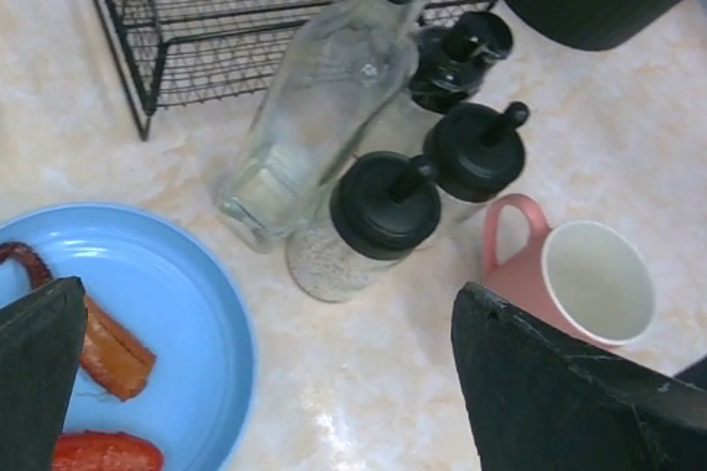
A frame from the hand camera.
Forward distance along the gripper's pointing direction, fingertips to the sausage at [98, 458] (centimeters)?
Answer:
3.9 centimeters
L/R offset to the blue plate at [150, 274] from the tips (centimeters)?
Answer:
left by 7.4 centimeters
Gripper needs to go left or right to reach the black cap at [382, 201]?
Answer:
right
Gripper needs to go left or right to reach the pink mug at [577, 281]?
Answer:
right
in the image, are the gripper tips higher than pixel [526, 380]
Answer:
yes
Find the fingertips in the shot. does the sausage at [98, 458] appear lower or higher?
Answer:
lower
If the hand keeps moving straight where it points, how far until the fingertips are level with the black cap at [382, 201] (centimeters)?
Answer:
15.7 centimeters
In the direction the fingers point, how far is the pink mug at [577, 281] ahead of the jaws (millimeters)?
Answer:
168 millimeters
